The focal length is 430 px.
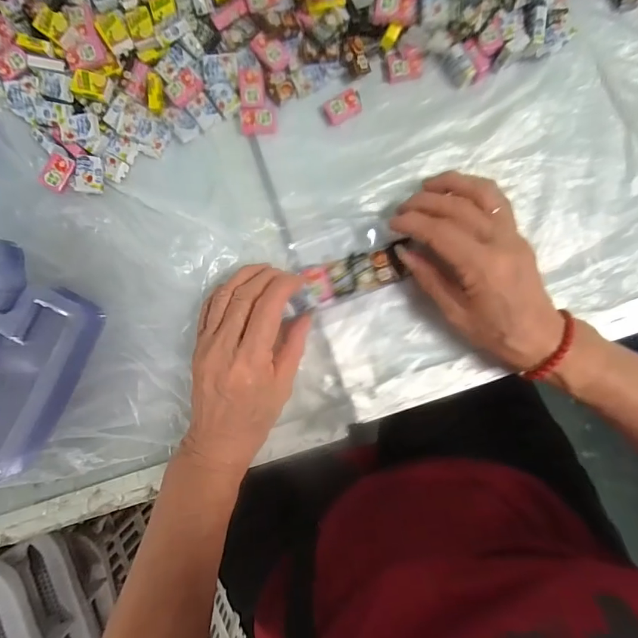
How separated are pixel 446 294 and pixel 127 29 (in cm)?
29.3

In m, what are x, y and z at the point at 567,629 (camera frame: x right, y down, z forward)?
(0.111, 0.138, 0.190)

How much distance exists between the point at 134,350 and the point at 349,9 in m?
0.29

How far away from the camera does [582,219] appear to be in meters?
0.32

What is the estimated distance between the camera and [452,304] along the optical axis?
280 mm

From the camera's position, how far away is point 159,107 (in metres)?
0.32

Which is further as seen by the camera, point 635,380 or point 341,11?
point 341,11

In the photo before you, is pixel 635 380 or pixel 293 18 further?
pixel 293 18

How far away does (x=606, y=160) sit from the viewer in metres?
0.32

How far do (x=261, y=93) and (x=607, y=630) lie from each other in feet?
1.20

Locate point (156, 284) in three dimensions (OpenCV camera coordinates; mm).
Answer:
(-123, -26, 323)

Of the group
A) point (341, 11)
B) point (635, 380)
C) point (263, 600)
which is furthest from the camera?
point (263, 600)

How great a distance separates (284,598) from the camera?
1.112 feet

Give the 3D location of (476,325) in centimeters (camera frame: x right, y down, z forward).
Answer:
(9.9, 0.4, 27.0)

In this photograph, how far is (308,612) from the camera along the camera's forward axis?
32.5 cm

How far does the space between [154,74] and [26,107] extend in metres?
0.10

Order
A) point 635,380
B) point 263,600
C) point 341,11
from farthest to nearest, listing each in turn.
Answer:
point 263,600, point 341,11, point 635,380

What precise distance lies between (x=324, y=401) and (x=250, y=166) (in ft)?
0.62

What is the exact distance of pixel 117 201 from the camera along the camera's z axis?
0.33 metres

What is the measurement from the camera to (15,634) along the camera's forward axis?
39.7 centimetres

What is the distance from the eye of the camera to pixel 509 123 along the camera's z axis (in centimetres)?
31.7

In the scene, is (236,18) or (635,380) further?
(236,18)

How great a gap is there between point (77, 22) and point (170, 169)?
0.11m
